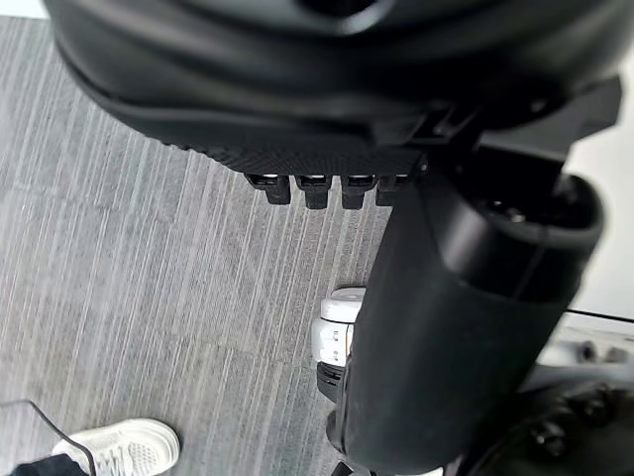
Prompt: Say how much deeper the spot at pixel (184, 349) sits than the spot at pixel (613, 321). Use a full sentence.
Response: The offset in depth of the spot at pixel (184, 349) relative to the spot at pixel (613, 321) is 343 mm.

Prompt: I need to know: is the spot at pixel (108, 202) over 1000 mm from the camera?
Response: No

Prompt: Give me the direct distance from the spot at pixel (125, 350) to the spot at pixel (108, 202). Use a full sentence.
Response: In the real scene, the spot at pixel (125, 350) and the spot at pixel (108, 202) are separated by 313 mm, point to point.

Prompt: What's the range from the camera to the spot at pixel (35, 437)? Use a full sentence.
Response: From where the picture was taken, the spot at pixel (35, 437) is about 638 mm away.

